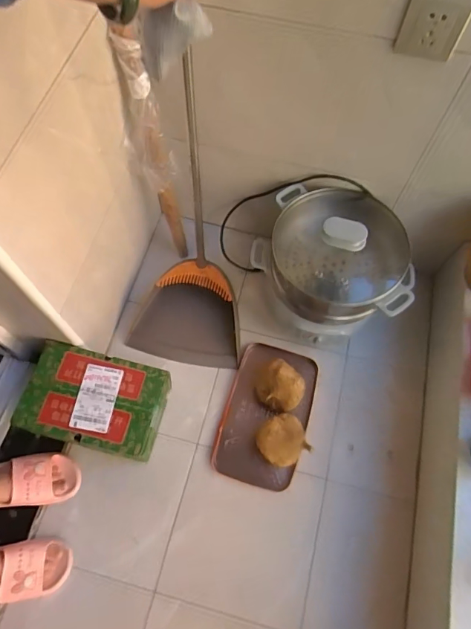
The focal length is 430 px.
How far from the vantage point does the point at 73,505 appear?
935 millimetres

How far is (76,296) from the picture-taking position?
0.843m

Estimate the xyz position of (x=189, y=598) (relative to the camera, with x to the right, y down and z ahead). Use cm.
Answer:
(-9.3, 56.8, 86.9)

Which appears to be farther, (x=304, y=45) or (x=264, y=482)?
(x=264, y=482)

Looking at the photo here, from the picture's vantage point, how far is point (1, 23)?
0.473 meters

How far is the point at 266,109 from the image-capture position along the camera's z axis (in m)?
0.858

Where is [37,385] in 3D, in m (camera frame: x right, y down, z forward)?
(-0.394, 0.141, 0.865)

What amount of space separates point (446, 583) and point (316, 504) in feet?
0.892

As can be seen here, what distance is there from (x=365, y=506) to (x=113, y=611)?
547 mm

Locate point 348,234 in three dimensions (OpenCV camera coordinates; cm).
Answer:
(22.6, -16.0, 86.9)

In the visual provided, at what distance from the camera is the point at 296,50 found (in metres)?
0.724

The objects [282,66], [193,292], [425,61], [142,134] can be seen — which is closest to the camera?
[425,61]

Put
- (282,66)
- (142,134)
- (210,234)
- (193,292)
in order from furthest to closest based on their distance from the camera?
(210,234) → (193,292) → (142,134) → (282,66)

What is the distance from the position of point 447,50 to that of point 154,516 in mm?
1006

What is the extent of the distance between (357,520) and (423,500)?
0.471ft

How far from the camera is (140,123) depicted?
2.842 ft

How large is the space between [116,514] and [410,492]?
632 mm

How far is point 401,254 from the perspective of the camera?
957 millimetres

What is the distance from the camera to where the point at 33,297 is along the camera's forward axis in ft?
2.276

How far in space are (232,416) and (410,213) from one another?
61.4 centimetres

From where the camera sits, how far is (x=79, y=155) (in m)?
0.732

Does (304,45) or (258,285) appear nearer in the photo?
(304,45)
